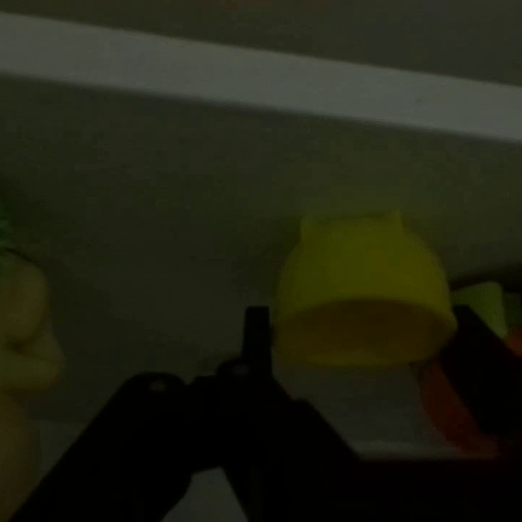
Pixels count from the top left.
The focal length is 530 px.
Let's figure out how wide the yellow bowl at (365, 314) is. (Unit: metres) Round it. About 0.05 metres across.
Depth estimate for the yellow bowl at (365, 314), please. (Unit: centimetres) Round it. The yellow bowl at (365, 314) sits about 16 centimetres away.
